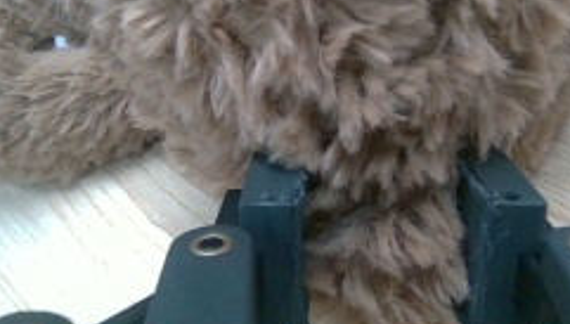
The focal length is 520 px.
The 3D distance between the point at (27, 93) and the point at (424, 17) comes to 14.2 cm.
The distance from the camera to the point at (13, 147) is 17.3 cm.
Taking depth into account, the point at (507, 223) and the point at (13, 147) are 15.7 cm apart.
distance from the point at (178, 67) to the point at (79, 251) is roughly 10.9 cm
